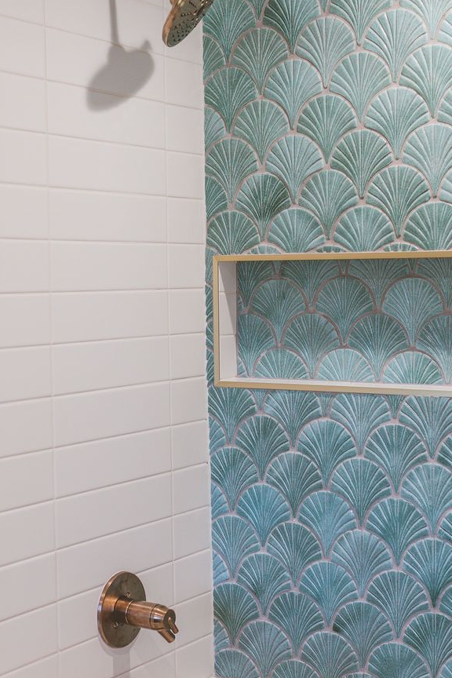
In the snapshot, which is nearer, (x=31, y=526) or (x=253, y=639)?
(x=31, y=526)

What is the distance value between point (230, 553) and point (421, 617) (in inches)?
17.7

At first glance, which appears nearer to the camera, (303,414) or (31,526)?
(31,526)

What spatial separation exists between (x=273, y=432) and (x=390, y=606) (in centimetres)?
43

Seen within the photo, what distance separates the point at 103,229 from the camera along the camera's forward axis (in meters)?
1.59

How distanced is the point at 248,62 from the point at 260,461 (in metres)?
0.85

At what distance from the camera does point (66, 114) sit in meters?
1.50

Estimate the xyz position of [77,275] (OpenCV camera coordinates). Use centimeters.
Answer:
(-27, -12, 153)

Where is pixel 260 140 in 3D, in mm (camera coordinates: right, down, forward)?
(73, -422, 1782)

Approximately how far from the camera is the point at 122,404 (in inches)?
63.8

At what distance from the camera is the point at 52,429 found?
1470 mm

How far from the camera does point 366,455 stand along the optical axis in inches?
65.2

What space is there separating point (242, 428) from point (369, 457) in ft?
0.99

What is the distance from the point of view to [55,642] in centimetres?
147

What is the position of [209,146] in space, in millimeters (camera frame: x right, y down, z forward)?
(-37, -425, 1847)

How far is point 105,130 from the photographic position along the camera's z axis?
5.20ft

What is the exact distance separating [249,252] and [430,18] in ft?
1.91

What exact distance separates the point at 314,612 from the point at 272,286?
27.7 inches

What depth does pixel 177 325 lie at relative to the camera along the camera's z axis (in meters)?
1.77

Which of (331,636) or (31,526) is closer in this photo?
(31,526)

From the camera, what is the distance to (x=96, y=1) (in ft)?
5.11
